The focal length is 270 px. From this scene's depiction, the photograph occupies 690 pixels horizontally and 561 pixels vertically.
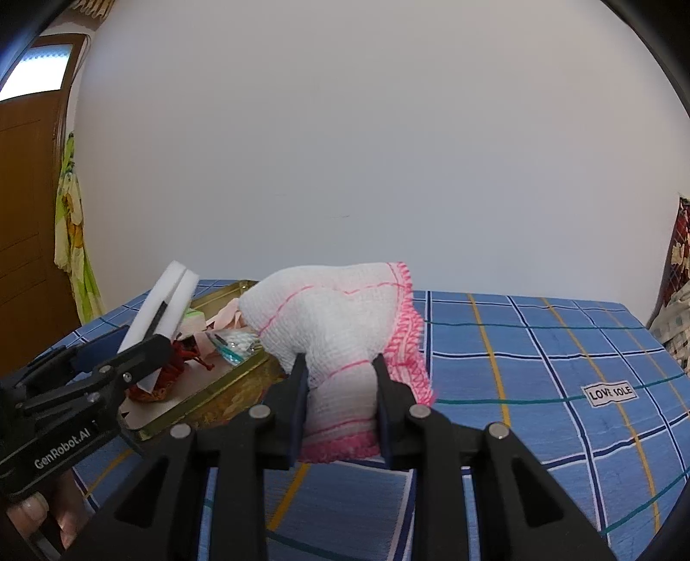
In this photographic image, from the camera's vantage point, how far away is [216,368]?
0.246m

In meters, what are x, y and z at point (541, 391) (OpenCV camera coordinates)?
(0.189, 0.090, 0.179)

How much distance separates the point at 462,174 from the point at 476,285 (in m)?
0.181

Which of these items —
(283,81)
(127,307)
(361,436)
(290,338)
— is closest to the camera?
(361,436)

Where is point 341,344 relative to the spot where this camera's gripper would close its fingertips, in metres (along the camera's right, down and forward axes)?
(0.001, -0.018, -0.032)

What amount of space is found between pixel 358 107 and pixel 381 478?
457 millimetres

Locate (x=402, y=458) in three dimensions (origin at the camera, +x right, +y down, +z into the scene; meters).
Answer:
(0.018, 0.046, 0.063)

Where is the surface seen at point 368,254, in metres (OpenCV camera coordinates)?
(0.052, -0.066, 0.431)

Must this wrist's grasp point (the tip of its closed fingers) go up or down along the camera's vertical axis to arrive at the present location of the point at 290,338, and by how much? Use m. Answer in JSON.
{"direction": "up", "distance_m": 0.018}

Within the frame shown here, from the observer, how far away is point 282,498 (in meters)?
0.125

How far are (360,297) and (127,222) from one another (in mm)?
843

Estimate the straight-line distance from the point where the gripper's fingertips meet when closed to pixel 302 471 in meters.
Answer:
0.085

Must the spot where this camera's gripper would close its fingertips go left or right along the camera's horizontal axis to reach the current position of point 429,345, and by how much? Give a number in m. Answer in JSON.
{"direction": "right", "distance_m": 0.101}

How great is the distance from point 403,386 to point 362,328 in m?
0.029

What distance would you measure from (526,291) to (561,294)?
0.080 metres

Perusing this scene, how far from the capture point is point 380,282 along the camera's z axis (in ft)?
0.403

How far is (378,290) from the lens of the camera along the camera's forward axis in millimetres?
120

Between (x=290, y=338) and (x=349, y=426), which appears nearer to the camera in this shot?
(x=349, y=426)

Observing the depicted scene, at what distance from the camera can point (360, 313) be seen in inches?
4.38

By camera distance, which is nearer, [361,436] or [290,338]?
[361,436]

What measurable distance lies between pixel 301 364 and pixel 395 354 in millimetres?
38

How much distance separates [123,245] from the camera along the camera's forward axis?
648 mm

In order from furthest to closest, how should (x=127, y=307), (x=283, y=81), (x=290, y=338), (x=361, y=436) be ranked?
(x=127, y=307) > (x=283, y=81) > (x=290, y=338) > (x=361, y=436)

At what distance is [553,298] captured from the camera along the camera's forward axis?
0.351 m

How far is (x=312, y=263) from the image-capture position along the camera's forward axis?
0.470 m

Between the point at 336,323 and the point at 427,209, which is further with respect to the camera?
the point at 427,209

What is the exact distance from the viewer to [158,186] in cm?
51.4
